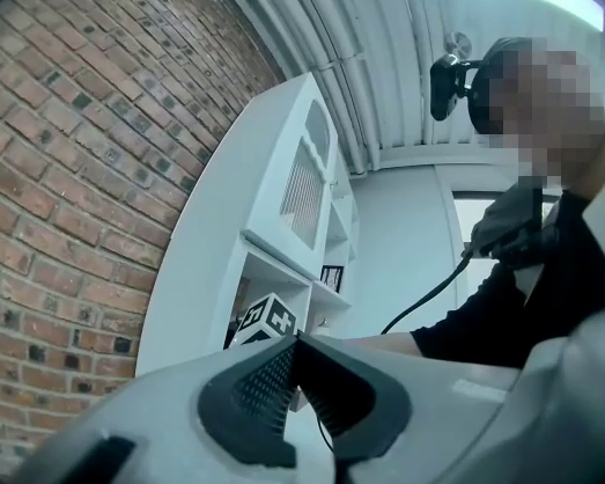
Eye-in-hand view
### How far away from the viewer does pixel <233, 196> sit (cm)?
approximately 29.7 cm

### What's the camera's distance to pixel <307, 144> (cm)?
approximately 43.5 cm

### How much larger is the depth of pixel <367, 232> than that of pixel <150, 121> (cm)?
approximately 114.4 cm

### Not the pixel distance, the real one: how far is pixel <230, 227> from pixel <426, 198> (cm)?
approximately 177.9 cm

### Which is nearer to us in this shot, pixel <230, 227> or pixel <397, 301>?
pixel <230, 227>

